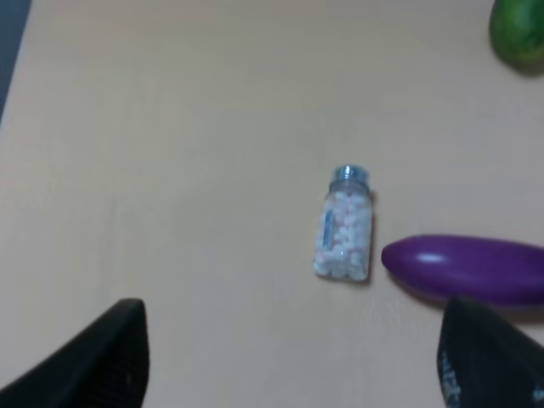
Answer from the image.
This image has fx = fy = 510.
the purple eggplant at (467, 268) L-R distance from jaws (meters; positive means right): 0.13
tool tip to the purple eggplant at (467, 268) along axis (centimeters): 21
